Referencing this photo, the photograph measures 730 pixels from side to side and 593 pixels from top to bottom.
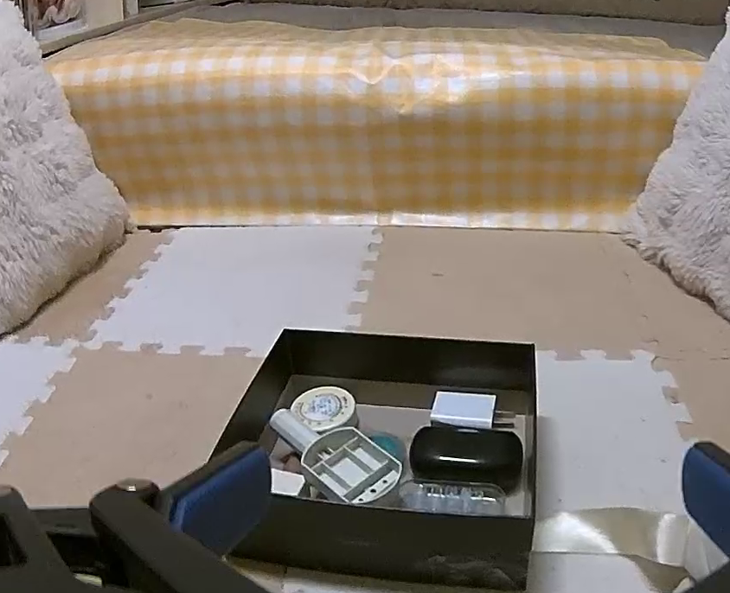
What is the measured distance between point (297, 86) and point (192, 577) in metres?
0.748

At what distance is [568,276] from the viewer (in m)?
0.708

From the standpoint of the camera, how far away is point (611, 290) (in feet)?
2.215

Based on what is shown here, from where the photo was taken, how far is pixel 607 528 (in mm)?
374

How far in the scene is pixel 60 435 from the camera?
51.7 centimetres

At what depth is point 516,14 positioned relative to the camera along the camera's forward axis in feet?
5.434

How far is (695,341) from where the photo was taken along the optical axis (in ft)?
1.895

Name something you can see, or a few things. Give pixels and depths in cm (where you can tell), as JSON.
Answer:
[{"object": "black oval case", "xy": [465, 451], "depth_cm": 43.8}, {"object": "clear blister pack", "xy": [450, 498]}, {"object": "round tin", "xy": [322, 404], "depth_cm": 50.7}, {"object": "yellow checked cover", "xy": [381, 120], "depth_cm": 76.0}, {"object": "black open box", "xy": [295, 539], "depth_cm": 37.2}, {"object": "white charger", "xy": [463, 407], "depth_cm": 48.5}]

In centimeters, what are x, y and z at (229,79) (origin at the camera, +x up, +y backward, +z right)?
(26.8, -76.6, -17.7)

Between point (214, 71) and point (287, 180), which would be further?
point (287, 180)

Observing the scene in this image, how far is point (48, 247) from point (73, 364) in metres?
0.169

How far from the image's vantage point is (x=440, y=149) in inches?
30.67

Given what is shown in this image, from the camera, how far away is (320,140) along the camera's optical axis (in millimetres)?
792

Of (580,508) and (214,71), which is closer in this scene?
(580,508)

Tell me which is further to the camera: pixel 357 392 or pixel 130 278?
pixel 130 278

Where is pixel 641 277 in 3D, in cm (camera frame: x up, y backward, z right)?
(2.1, -69.7, 31.8)

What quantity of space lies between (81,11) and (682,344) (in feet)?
4.028

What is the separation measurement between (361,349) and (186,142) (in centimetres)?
46.5
